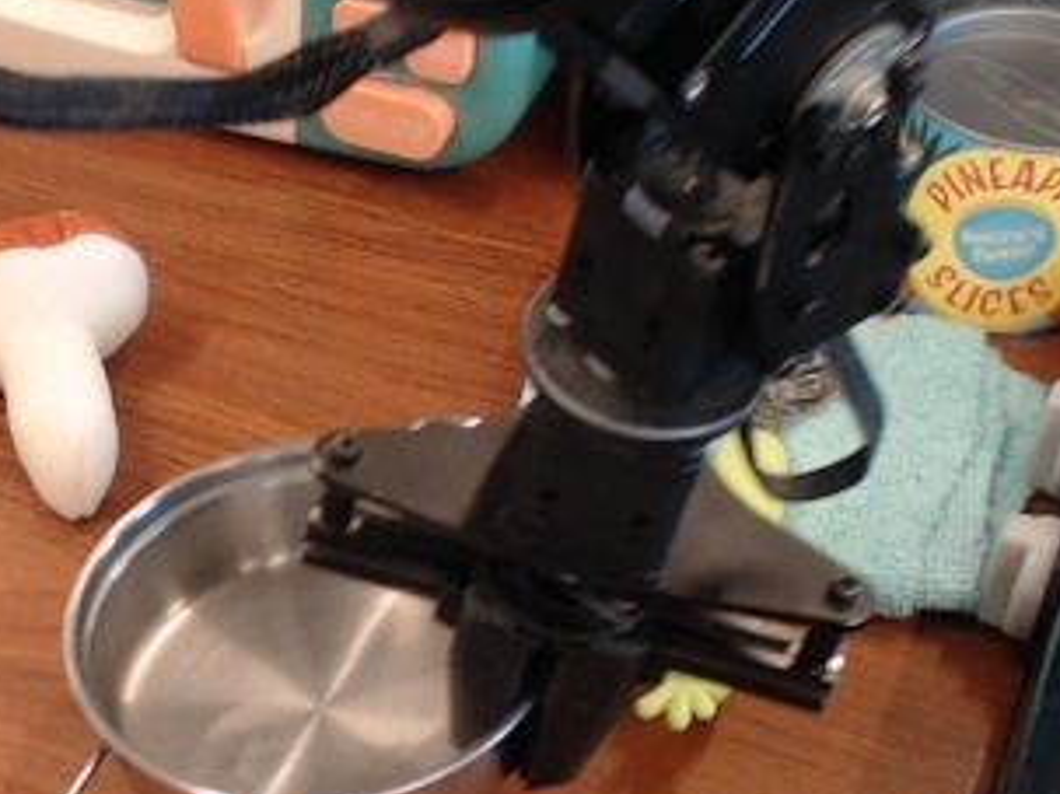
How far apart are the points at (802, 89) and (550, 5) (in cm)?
6.7
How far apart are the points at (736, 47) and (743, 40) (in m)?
0.001
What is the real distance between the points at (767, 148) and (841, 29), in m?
0.019
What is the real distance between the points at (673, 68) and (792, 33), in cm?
1.9
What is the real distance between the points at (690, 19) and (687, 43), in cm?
0.3
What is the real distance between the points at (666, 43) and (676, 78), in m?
0.005
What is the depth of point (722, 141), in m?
0.282
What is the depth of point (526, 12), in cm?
23.0
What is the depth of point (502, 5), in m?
0.228
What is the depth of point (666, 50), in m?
0.263
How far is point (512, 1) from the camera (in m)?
0.228
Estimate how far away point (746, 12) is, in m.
0.261
